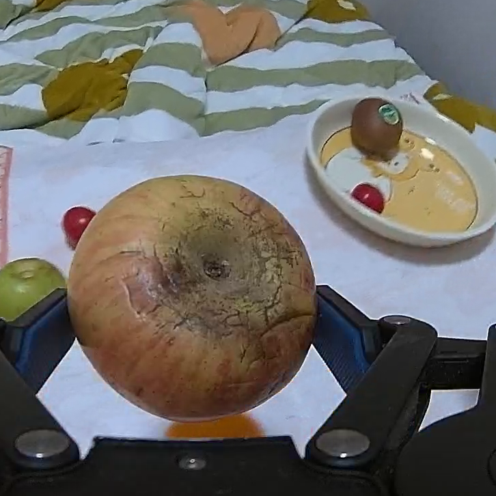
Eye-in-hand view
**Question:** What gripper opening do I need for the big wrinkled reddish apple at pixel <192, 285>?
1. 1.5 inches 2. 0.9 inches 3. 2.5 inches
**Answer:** 3

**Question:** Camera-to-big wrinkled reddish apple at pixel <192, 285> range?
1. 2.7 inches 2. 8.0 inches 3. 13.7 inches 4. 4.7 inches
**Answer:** 4

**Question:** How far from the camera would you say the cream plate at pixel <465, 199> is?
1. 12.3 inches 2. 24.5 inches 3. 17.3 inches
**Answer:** 3

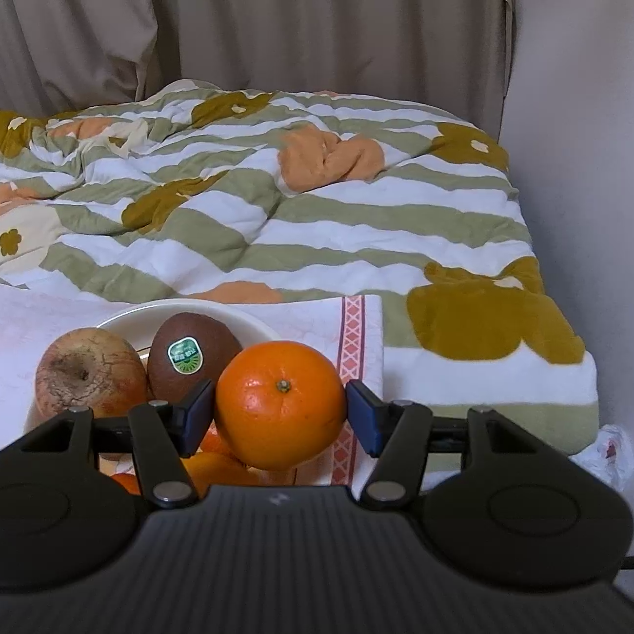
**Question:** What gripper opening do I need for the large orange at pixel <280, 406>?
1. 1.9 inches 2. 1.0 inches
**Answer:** 1

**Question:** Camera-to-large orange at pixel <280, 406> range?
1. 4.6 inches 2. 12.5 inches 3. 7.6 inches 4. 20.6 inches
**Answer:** 1

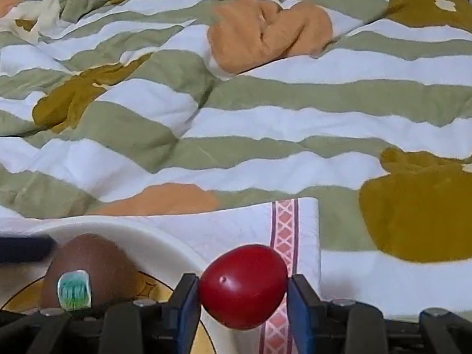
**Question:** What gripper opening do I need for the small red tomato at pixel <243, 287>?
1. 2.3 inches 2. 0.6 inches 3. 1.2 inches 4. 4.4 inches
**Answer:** 3

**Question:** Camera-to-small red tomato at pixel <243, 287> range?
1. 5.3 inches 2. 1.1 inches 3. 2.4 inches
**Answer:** 1

